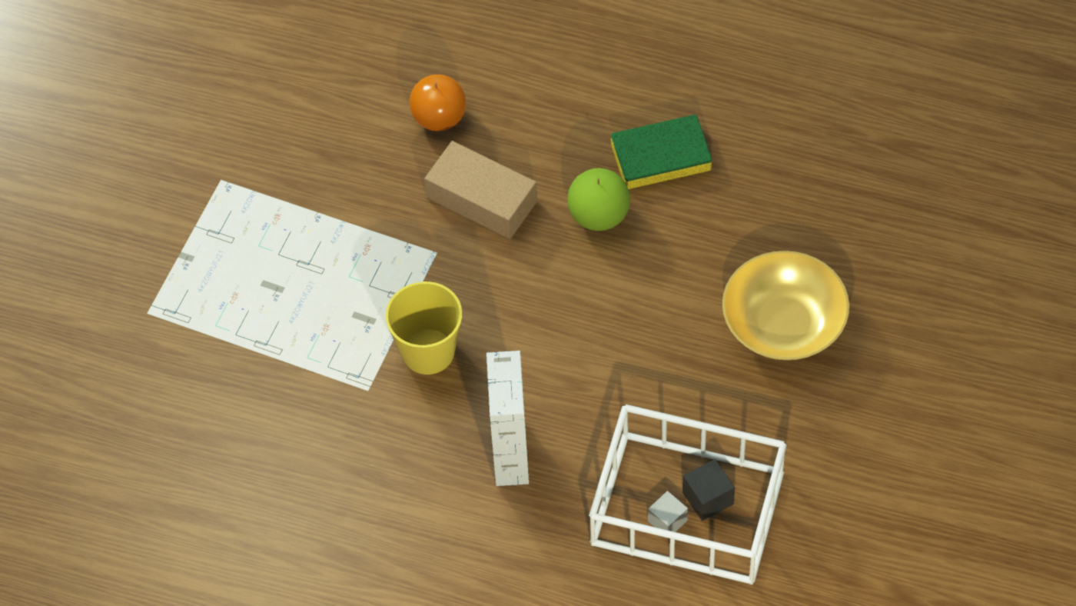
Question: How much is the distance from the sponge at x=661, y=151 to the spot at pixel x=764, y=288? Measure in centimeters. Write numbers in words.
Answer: Twenty-three centimetres

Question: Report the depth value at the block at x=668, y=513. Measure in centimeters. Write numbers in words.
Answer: Three hundred thirty-eight centimetres

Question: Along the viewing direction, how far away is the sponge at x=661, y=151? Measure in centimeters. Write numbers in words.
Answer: Three hundred sixty-five centimetres

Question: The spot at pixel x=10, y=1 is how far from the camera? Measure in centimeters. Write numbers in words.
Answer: Three hundred eighty-three centimetres

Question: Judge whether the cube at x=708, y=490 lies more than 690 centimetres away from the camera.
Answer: No

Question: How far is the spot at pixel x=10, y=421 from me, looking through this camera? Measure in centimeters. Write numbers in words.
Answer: Three hundred fifty-one centimetres

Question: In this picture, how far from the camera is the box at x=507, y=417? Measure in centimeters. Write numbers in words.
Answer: Three hundred thirty centimetres

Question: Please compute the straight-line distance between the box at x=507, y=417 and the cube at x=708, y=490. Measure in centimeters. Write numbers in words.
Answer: Twenty-six centimetres

